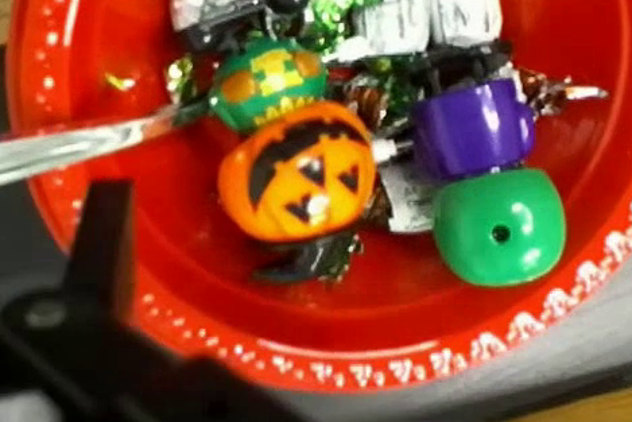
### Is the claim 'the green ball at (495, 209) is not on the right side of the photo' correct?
no

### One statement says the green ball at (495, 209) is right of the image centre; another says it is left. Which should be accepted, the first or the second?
the first

